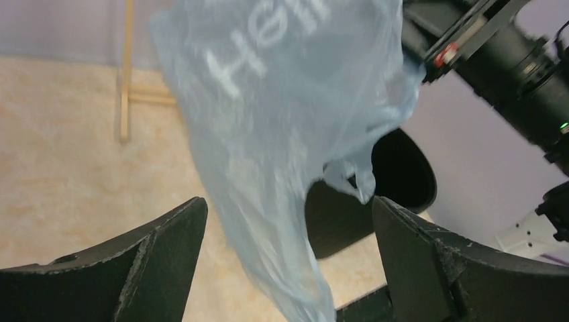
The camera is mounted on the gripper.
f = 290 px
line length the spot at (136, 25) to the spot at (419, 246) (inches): 32.1
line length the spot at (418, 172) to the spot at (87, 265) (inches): 22.1
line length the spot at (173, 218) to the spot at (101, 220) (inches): 19.2
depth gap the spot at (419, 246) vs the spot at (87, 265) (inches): 1.3
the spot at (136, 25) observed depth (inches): 27.5
